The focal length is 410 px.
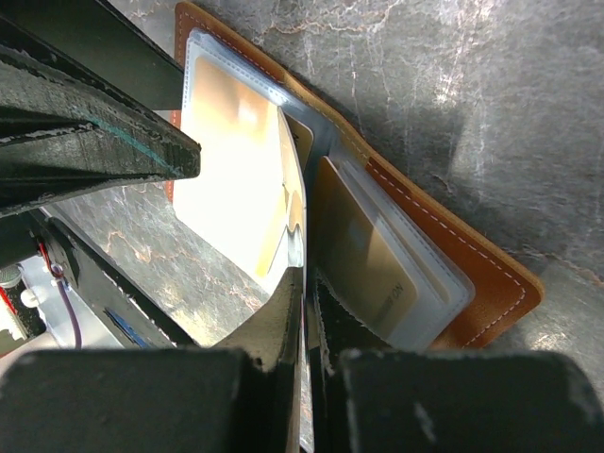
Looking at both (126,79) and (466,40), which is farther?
(126,79)

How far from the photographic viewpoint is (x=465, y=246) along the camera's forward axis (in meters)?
0.11

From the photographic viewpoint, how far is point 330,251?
0.14 meters

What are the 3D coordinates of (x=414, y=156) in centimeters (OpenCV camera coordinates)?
(3.3, -2.0, 11.8)

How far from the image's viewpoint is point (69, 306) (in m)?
0.55

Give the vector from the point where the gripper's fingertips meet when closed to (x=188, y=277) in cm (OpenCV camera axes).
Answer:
(-7.6, 1.6, 12.0)

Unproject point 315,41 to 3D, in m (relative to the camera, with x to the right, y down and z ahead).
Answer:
(0.004, -0.057, 0.124)

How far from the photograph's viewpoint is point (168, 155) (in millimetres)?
134

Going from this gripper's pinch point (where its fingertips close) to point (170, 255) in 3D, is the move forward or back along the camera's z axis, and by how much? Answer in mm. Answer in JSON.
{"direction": "forward", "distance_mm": 125}

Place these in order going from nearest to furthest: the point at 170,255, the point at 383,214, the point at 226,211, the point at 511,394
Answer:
the point at 511,394
the point at 383,214
the point at 226,211
the point at 170,255

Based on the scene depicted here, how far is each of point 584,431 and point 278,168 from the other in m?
0.13

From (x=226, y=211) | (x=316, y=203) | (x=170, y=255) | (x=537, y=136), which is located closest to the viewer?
(x=537, y=136)

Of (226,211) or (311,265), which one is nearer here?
(311,265)

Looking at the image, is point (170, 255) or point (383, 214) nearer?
point (383, 214)

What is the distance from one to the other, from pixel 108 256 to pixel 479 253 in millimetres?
354

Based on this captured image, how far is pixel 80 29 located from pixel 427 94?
11.3 centimetres

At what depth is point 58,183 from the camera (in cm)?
12.7

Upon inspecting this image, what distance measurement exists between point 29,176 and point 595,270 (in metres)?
0.16

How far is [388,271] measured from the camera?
0.378 ft

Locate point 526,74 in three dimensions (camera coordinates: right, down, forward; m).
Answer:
(0.050, -0.034, 0.090)

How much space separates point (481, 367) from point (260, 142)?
0.13 meters

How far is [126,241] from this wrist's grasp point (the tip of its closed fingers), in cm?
22.1

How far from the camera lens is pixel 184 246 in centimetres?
25.3

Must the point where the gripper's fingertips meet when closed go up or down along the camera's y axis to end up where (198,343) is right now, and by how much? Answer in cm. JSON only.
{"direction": "down", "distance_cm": 7.3}

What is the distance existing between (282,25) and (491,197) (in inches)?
3.27

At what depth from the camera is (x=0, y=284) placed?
814mm

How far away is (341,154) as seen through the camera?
0.13 metres
